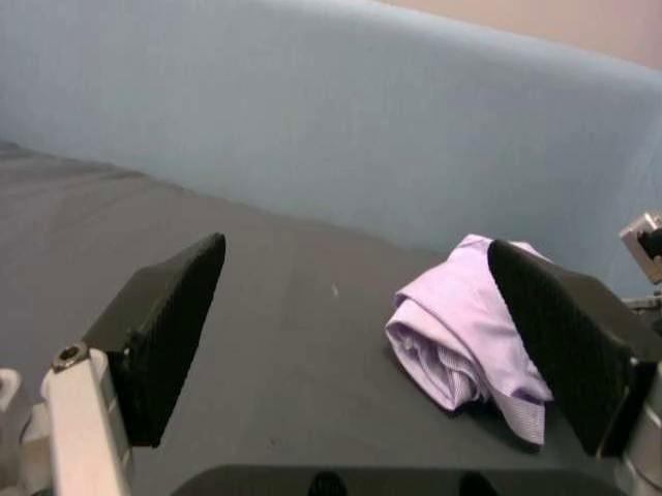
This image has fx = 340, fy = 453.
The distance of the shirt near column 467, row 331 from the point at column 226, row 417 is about 26.3 centimeters.
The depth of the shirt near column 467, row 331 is 37.3 centimeters.
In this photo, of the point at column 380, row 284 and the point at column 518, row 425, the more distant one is the point at column 380, row 284.
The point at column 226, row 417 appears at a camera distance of 31.1 centimeters.
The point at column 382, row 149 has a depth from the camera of 73.5 centimeters.
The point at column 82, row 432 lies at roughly 6.0 centimeters from the camera.
